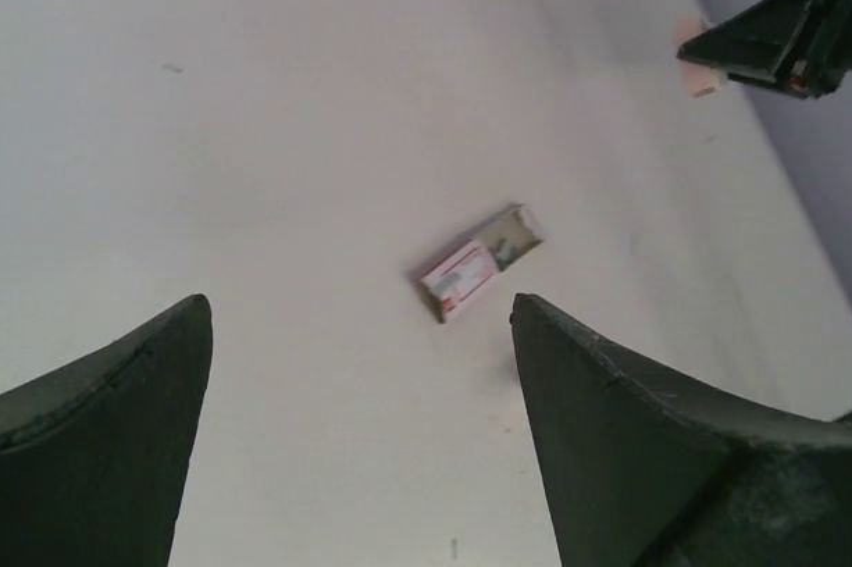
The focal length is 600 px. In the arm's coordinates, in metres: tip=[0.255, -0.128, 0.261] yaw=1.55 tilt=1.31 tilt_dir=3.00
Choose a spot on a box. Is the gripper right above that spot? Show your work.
Box: pixel (460, 275)
Going straight down, the gripper lands at: (206, 418)
Offset right in the picture ~ 0.178 m
Offset up in the picture ~ 0.110 m
Picture right, in the arm's axes = (cos(yaw), sin(yaw)) = (cos(1.55), sin(1.55)) = (0.021, 1.000)
Picture up, in the arm's axes = (-sin(yaw), cos(yaw)) = (-1.000, 0.021)
Move = offset right * picture right + offset up * picture up = 0.178 * (0.021, 1.000) + 0.110 * (-1.000, 0.021) = (-0.106, 0.180) m
New position = tip + move = (0.255, -0.128) + (-0.106, 0.180) = (0.149, 0.052) m
Length of the move = sqrt((-0.106)**2 + 0.180**2) = 0.209 m
Lined up (within 0.02 m)? 0.209 >= 0.02, so no
